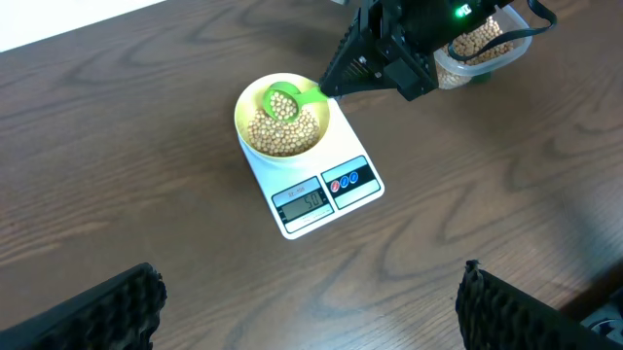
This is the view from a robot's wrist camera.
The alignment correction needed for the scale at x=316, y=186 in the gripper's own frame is 0.4 centimeters to the right and 12.7 centimeters down.
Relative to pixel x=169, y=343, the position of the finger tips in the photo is higher.
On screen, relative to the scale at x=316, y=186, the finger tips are lower.
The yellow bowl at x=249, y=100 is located 34.7 centimeters from the end effector's fingertips.
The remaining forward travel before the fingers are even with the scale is 30.2 centimeters.
